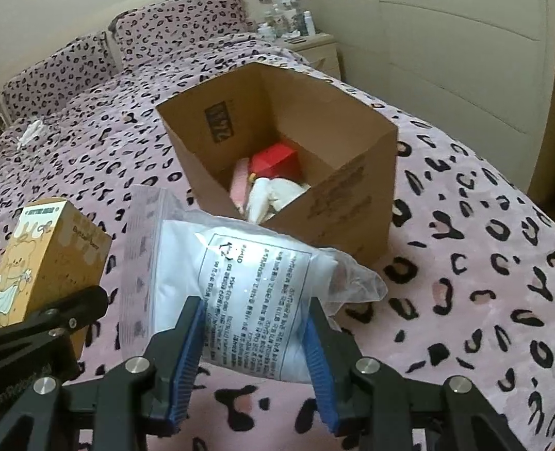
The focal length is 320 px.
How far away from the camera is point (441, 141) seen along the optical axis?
1.481 ft

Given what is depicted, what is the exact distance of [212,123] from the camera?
380 mm

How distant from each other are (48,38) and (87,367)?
193.8 centimetres

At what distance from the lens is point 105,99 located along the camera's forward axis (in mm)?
1124

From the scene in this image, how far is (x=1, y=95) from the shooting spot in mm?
1286

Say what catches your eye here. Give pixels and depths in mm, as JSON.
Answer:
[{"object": "open cardboard box", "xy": [340, 194], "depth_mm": 232}, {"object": "plastic pouch", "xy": [252, 282], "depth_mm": 110}]

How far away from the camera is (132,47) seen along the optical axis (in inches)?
54.94

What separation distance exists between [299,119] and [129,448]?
368 millimetres

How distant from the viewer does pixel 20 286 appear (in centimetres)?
11.7

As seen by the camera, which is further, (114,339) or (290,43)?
(290,43)

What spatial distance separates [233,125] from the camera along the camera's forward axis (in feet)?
1.305

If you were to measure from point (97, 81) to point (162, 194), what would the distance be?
70.99 inches

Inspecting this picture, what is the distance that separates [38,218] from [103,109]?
3.767 feet

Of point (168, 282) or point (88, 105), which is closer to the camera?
point (168, 282)

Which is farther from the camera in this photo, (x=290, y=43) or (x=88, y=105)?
(x=290, y=43)

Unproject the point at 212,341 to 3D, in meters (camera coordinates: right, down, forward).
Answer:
(-0.024, 0.045, 0.114)

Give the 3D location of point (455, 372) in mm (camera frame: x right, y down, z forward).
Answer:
(166, 134, 235)

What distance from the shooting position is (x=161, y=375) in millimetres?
70
